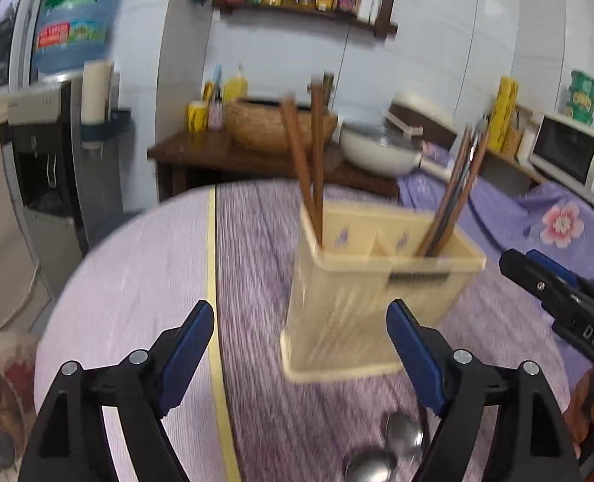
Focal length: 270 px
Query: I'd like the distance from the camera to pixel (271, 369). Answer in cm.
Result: Somewhere near 24.0 cm.
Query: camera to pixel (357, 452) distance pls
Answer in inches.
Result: The camera is 6.9 in from pixel (357, 452).
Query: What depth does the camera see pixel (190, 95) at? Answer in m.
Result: It's 0.904 m away.
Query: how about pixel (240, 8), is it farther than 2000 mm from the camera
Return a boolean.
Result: false
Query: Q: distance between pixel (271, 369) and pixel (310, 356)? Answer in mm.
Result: They're about 55 mm apart.
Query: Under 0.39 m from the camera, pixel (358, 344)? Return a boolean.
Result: true
